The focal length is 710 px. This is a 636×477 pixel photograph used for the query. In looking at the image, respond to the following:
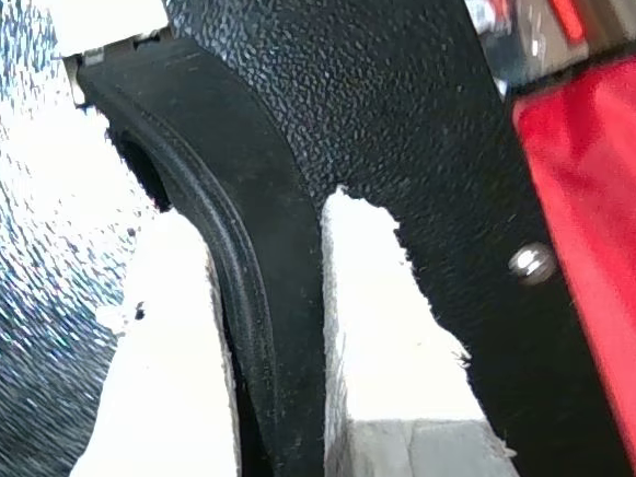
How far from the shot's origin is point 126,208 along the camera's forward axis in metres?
0.129

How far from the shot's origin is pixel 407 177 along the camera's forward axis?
0.439ft

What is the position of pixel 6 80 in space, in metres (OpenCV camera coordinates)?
(-0.060, -0.031, 0.130)

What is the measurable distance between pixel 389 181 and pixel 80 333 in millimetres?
63

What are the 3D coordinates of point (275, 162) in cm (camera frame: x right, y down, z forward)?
(-0.7, -1.2, 11.4)

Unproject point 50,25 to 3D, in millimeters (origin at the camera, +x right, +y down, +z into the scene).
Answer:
(-52, -41, 133)

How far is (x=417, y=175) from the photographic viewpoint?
0.439ft

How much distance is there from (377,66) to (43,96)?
0.063 metres

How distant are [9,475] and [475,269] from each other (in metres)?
0.091

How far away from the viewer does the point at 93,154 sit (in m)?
0.130

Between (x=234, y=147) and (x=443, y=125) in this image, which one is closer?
(x=234, y=147)

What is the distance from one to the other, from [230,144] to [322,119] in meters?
0.027

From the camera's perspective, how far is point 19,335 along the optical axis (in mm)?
122

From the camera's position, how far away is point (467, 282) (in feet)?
0.431

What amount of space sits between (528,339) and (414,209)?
30 millimetres

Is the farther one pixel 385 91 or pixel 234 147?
pixel 385 91

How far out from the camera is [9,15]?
13.2 cm

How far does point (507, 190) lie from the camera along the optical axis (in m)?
0.136

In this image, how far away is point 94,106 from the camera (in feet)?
0.432

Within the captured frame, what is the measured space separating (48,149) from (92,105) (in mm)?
12
